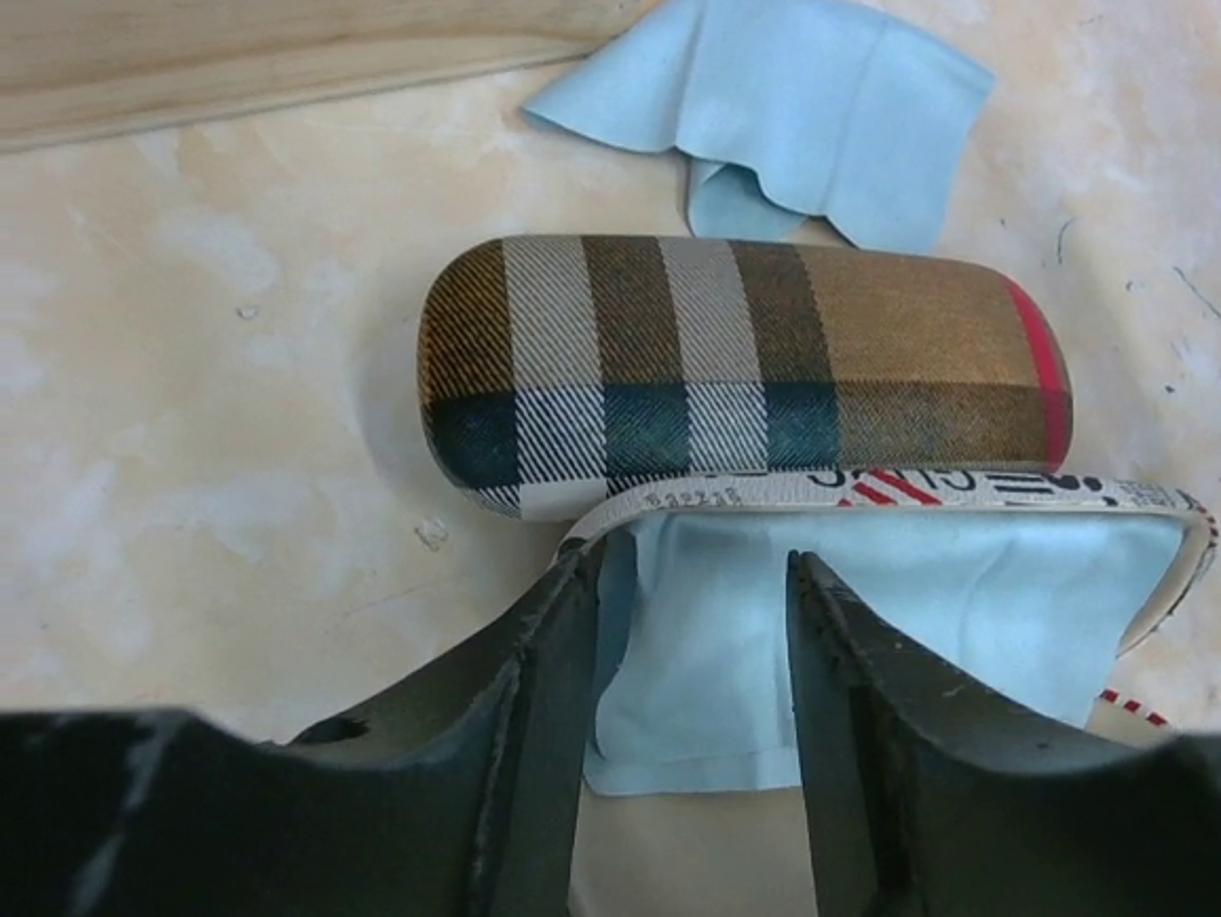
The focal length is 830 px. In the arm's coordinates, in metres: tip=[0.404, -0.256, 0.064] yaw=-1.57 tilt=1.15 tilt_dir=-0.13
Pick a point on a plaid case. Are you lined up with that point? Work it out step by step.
Plaid case: at (594, 366)
Spot straight below the gripper: (674, 582)
Offset right in the image ≈ -0.018 m
Offset up in the image ≈ 0.040 m
Image right, in the arm's axes = (cos(yaw), sin(yaw)) = (cos(-1.57), sin(-1.57)) = (0.001, -1.000)
Image up, in the arm's axes = (-sin(yaw), cos(yaw)) = (1.000, 0.001)
Move = offset right * image right + offset up * image up = -0.018 * (0.001, -1.000) + 0.040 * (1.000, 0.001) = (0.040, 0.018) m
Goal = tip + move = (0.404, -0.256) + (0.040, 0.018) = (0.444, -0.238) m
Length of the move = sqrt(0.040^2 + 0.018^2) = 0.044 m
Lined up (within 0.02 m)? 0.044 >= 0.02, so no
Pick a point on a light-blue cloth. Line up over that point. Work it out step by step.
Light-blue cloth: at (814, 106)
Spot straight below the gripper: (674, 582)
Offset right in the image ≈ 0.044 m
Offset up in the image ≈ 0.134 m
Image right, in the arm's axes = (cos(yaw), sin(yaw)) = (cos(-1.57), sin(-1.57)) = (0.001, -1.000)
Image up, in the arm's axes = (-sin(yaw), cos(yaw)) = (1.000, 0.001)
Move = offset right * image right + offset up * image up = 0.044 * (0.001, -1.000) + 0.134 * (1.000, 0.001) = (0.134, -0.044) m
Goal = tip + move = (0.404, -0.256) + (0.134, -0.044) = (0.538, -0.300) m
Length of the move = sqrt(0.134^2 + (-0.044)^2) = 0.141 m
Lined up to begin with (within 0.02 m)? 0.141 >= 0.02, so no
